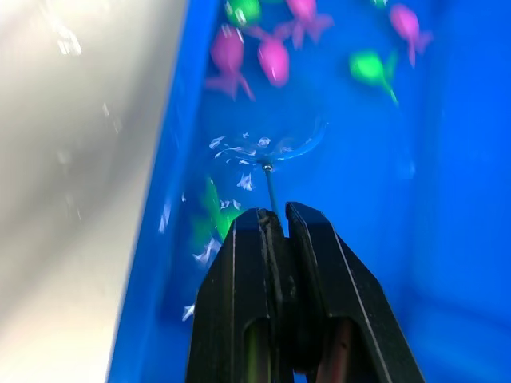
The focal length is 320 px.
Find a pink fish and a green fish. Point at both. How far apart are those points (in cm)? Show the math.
Pink fish: pixel (403, 19), depth ≈ 20.3 cm
Green fish: pixel (243, 12), depth ≈ 17.8 cm
Difference across the image ≈ 10.4 cm
Depth difference = 20.3 − 17.8 = 2.5 cm
Total distance = √(difference across the image² + depth difference²) = √(10.4² + 2.5²) = 10.7 cm
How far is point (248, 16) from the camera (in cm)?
17.7
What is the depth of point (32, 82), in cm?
17.0
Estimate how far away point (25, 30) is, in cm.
17.0
